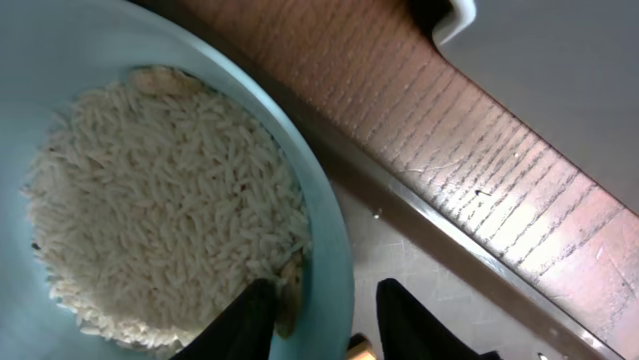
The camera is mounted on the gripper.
Prompt: In terms of depth, which comes first from the camera: the spot at column 404, row 150 or the spot at column 341, row 341?
Response: The spot at column 341, row 341

Prompt: Along the viewing direction, how far away is the spot at column 78, row 237?
Response: Around 10.5 cm

Prompt: The spot at column 206, row 310 vs the spot at column 195, row 66: is the first one farther from the camera? True or false?
Response: True

Prompt: In this image, is the spot at column 15, row 179 over 20 cm away from the camera? True or false?
Response: False

Prompt: Could you tell me how far apart the spot at column 195, row 66 and the spot at column 78, row 237 really are?
Response: Around 7.1 cm

Prompt: Depth estimate for the spot at column 102, row 161, please.
Response: Around 9.8 cm

